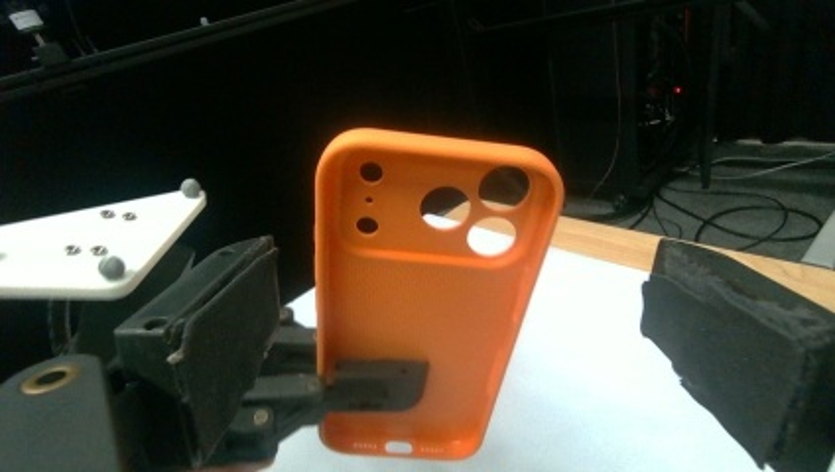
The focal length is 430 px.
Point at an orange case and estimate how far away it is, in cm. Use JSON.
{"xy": [422, 299], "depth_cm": 15.9}
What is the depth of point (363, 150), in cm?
12.8
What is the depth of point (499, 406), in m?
0.343
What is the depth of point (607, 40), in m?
1.273
